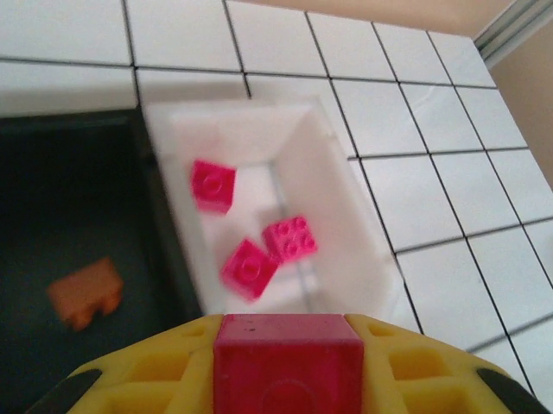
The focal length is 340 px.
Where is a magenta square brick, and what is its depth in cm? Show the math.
Position in the image: (248, 271)
Endpoints: (234, 290), (263, 252)
Apparent span = sqrt((263 - 234)**2 + (290 - 252)**2) = 48 px
Real span ~ 3.2 cm
Distance = focal length * real span / apparent span = 340 * 3.2 / 48 = 22.7 cm
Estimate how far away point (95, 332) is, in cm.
20.4
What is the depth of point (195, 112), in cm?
19.9
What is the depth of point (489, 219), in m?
0.380
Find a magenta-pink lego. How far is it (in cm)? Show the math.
Position in the image: (212, 180)
Endpoints: (208, 210), (215, 164)
Apparent span = sqrt((215 - 208)**2 + (210 - 164)**2) = 47 px
Real span ~ 3.4 cm
Distance = focal length * real span / apparent span = 340 * 3.4 / 47 = 24.6 cm
